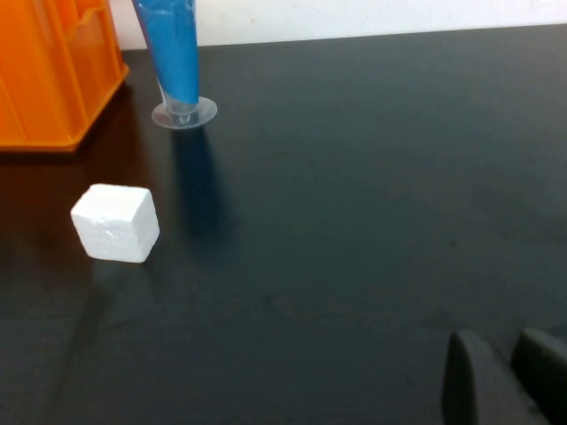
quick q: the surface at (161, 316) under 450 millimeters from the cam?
yep
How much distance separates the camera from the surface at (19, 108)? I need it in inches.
14.9 inches
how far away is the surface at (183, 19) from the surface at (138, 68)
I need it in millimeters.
172 millimeters
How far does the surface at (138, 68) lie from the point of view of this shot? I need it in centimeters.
53.3 centimeters
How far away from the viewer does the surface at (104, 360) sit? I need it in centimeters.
24.9 centimeters
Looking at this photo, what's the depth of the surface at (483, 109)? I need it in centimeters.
42.7 centimeters
